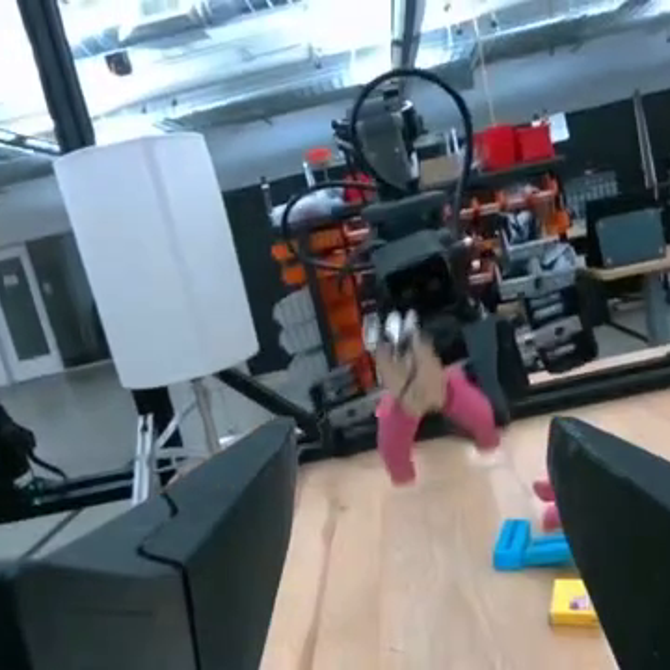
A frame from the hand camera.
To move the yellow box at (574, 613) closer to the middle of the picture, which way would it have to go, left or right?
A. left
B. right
A.
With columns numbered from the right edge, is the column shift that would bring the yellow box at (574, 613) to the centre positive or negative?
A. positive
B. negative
A.
